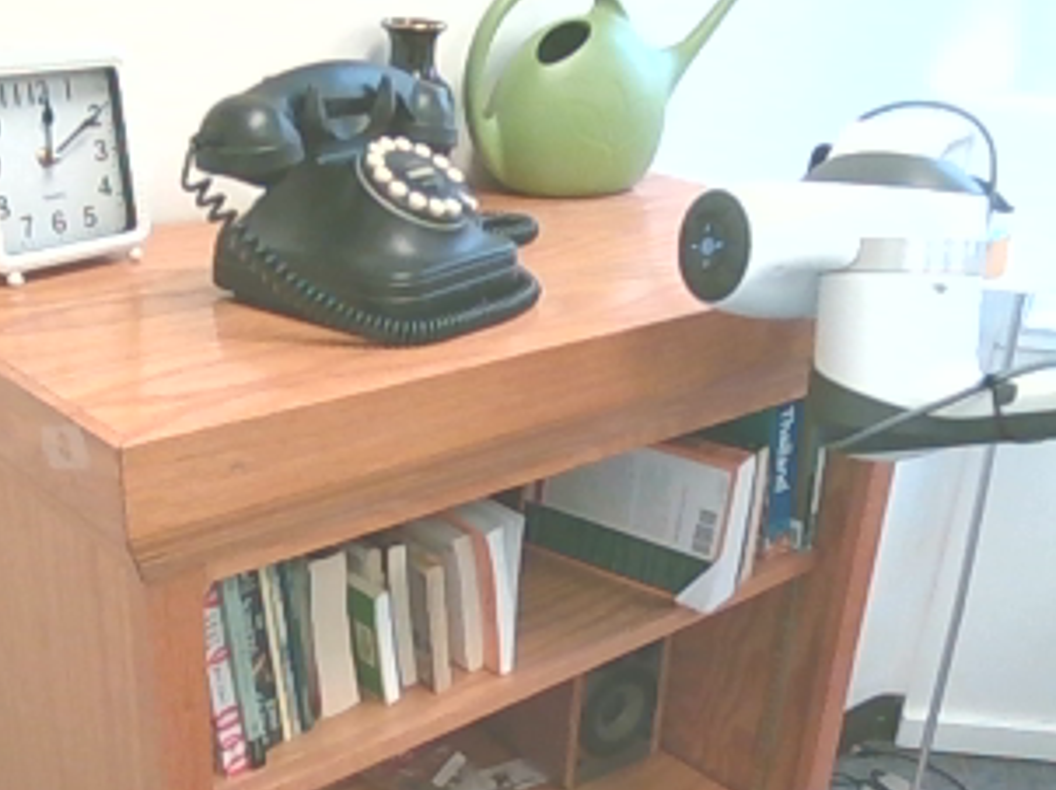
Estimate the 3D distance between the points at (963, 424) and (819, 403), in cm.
8.8
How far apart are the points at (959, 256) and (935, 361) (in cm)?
6.0
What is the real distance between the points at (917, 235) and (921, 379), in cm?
8.1
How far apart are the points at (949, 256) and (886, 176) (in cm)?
5.9
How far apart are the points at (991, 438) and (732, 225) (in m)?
0.196
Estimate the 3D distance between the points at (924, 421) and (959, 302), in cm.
7.2
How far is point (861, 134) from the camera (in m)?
0.939
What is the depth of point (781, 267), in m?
0.840
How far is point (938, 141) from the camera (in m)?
0.932
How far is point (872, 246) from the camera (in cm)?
81.3
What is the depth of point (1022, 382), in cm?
77.5
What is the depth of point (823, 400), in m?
0.853
